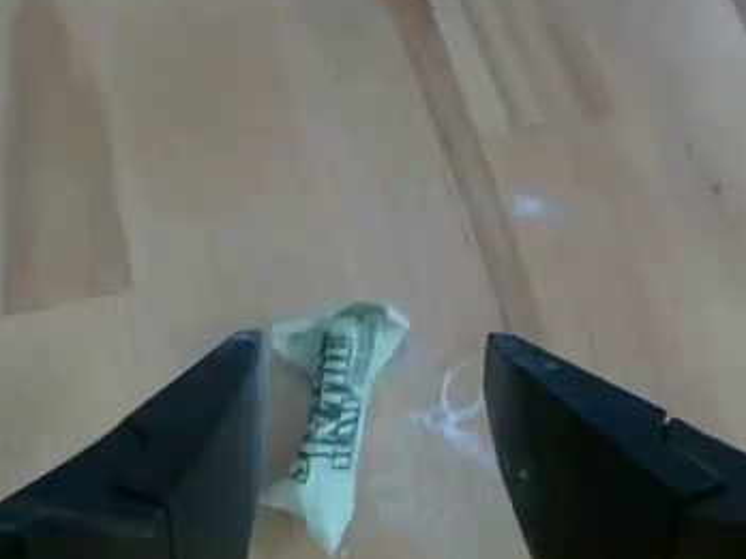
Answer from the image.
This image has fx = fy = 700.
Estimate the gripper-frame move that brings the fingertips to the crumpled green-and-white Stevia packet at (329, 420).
7 millimeters to the left, 36 millimeters down, 34 millimeters forward.
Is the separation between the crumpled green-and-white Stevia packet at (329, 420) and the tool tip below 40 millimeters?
No.
